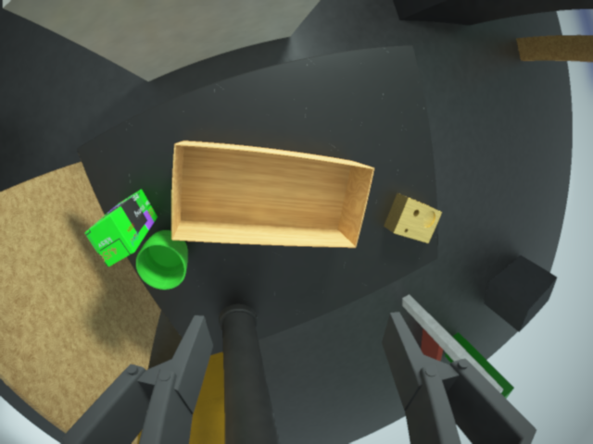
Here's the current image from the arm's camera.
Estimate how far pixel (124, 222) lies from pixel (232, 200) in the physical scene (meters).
0.204m

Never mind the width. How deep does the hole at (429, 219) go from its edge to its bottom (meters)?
0.006m

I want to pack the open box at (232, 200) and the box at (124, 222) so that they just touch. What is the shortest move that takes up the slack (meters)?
0.045m

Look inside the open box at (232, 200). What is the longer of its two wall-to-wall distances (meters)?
0.320m

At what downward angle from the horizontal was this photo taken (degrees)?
64°

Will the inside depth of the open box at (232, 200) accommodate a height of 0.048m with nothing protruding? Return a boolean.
true

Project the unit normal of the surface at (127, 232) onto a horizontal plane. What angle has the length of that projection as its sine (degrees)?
89°

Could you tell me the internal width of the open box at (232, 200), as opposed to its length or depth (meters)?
0.146m

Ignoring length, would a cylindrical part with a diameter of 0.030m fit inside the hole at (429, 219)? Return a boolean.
true

